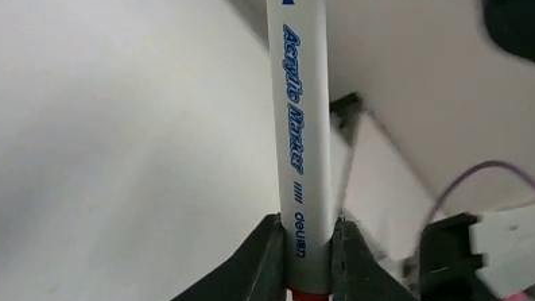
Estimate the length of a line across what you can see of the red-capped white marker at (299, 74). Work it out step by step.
Actual size: about 1.2 cm
Edge pixels: (272, 76), (326, 73)
Size in pixels = sqrt((326 - 272)^2 + (76 - 73)^2) = 54 px
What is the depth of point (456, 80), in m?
0.728
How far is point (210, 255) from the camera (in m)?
0.433
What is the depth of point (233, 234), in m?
0.465
